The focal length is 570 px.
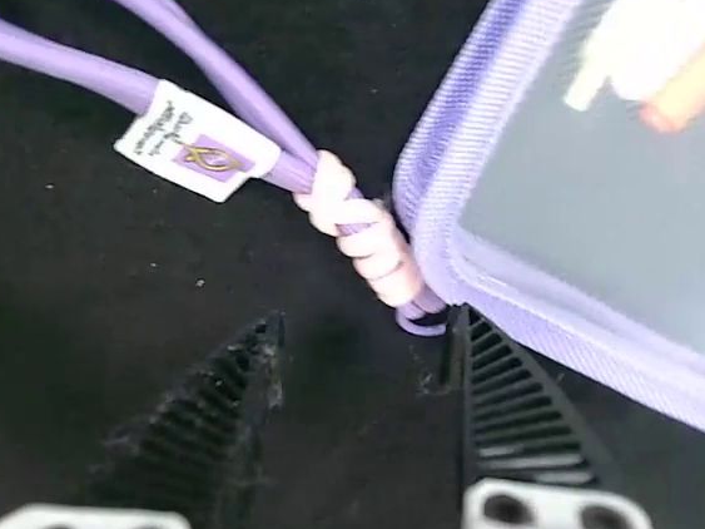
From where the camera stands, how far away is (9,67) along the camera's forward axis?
12.7 cm

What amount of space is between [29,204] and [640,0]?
0.527 ft

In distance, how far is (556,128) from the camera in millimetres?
153

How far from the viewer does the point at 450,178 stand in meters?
0.144

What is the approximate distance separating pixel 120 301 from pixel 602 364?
0.474 feet

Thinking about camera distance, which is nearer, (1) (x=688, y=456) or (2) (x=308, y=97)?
(2) (x=308, y=97)

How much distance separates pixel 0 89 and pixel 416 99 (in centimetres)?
9.9

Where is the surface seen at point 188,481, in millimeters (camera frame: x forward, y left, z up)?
(86, 25, -33)

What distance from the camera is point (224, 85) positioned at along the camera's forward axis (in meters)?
0.129

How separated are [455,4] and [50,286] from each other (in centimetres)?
12.8

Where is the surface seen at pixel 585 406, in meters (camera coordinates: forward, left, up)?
(0.203, -0.082, -0.050)

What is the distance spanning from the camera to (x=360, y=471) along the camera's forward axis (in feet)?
0.670

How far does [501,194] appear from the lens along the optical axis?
0.160m

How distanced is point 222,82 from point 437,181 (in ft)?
0.187

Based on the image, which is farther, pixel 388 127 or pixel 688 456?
pixel 688 456

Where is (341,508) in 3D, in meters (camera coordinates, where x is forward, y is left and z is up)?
(0.211, 0.004, -0.089)

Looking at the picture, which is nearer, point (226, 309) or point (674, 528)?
point (226, 309)

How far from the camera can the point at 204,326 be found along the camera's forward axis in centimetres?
16.6

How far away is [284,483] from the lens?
0.657 ft

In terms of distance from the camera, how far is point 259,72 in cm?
13.6

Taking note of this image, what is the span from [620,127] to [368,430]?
0.122m
